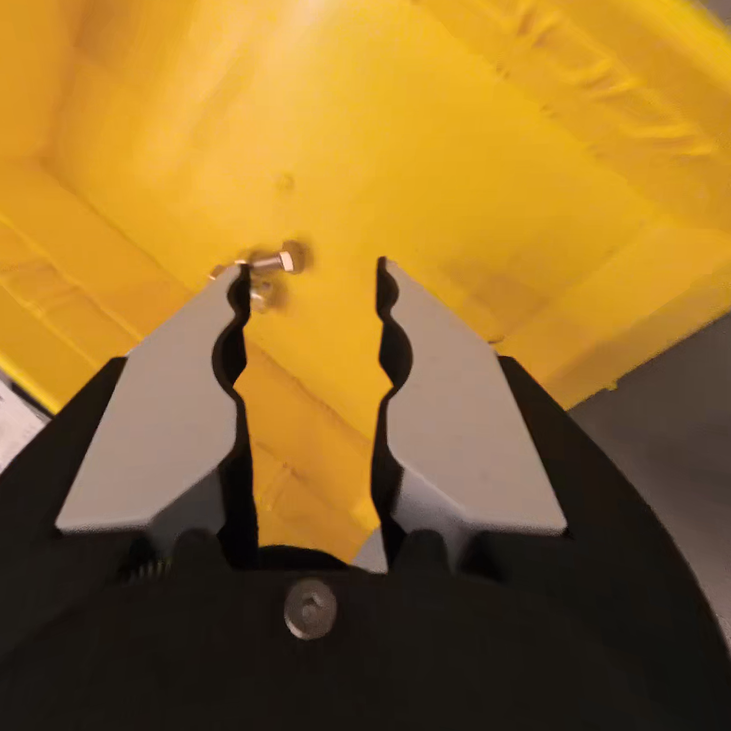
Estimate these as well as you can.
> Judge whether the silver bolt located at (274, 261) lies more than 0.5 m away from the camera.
No
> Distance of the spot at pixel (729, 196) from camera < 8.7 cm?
No
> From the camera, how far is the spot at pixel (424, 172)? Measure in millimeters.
Looks like 186 mm.
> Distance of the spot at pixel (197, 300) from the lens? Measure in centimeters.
About 10.6 cm from the camera.
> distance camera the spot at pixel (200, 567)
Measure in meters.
It's roughly 0.058 m from the lens.
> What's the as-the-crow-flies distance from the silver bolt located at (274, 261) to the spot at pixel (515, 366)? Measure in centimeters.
About 15.1 cm, straight-line.
